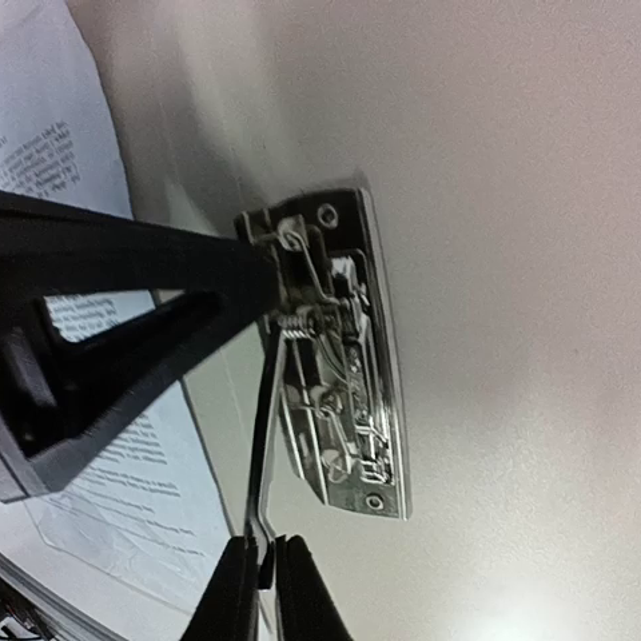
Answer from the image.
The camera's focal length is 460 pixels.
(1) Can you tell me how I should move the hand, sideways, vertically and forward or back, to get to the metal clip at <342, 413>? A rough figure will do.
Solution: 2 cm to the right; 1 cm up; 4 cm forward
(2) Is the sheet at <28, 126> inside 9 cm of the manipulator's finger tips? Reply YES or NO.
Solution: NO
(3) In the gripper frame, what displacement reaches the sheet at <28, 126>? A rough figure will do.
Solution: 10 cm to the left; 9 cm up; 12 cm forward
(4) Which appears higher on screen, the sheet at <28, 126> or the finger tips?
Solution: the sheet at <28, 126>
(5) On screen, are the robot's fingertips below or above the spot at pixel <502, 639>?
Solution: above
